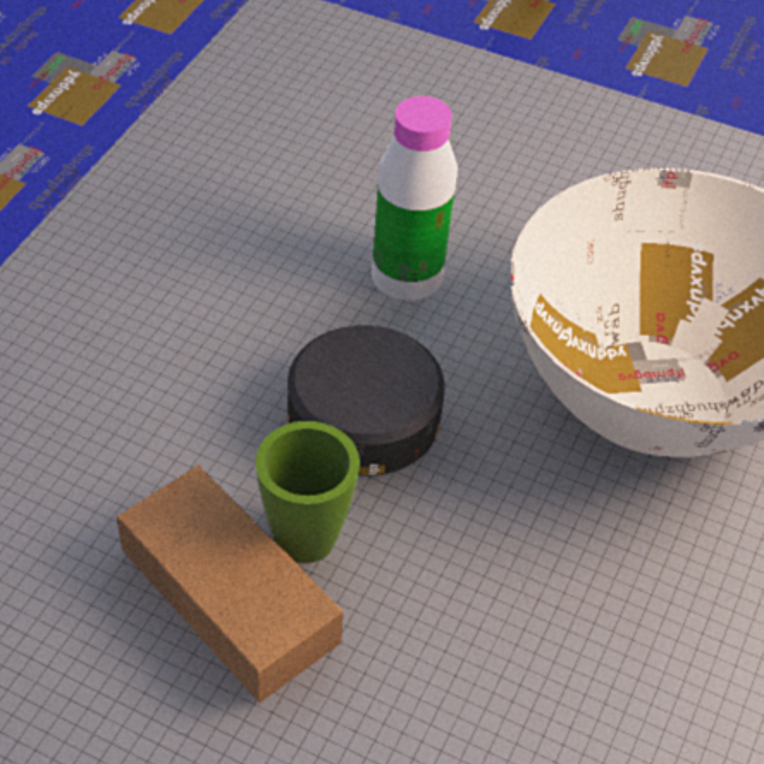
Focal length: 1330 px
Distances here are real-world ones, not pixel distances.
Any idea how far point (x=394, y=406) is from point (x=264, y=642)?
6.1 inches.
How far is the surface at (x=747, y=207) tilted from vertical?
14 deg.
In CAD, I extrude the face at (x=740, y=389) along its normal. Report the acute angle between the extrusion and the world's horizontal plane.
41 deg.
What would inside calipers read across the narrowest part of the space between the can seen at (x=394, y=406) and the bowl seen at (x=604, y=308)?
1.9 inches.
